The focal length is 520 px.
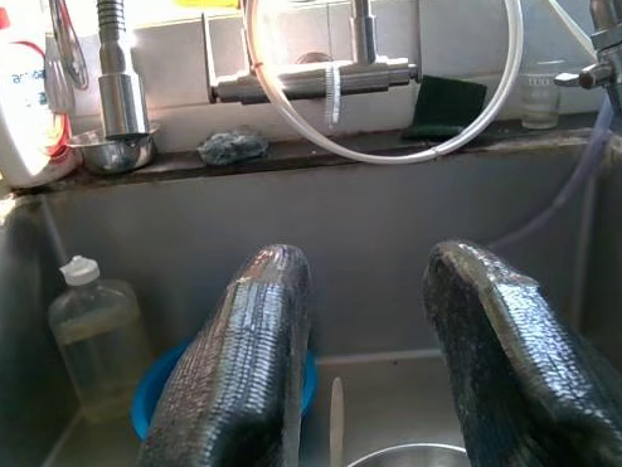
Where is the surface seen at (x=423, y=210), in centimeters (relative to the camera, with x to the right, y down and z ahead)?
(10.6, -2.1, 46.7)

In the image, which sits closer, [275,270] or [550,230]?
[275,270]

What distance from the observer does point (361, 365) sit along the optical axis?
51.9cm

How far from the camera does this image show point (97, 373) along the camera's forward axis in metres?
0.486

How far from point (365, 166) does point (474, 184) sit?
101mm

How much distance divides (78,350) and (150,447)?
464 millimetres

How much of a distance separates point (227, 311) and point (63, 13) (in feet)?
1.625

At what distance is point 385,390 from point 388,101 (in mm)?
280

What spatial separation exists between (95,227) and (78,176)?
0.050 m

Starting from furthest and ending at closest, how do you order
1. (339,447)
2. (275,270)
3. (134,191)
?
1. (134,191)
2. (339,447)
3. (275,270)

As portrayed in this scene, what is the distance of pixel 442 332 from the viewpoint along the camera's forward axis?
0.094 meters

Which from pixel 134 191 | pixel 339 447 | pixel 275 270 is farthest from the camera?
pixel 134 191

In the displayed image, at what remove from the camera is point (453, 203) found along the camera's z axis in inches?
18.20

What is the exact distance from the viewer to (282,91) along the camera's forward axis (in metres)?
0.441

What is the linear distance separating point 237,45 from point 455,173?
0.232 metres

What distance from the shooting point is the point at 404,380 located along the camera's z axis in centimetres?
49.3

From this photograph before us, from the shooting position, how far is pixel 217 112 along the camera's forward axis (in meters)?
0.490

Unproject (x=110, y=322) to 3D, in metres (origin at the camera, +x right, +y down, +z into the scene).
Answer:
(-0.188, 0.084, 0.480)

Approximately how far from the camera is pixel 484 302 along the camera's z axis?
0.232 feet

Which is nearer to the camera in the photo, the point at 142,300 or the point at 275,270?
the point at 275,270

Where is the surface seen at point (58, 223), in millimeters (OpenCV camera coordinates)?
(-243, -10, 491)

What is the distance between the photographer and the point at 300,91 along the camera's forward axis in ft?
1.446
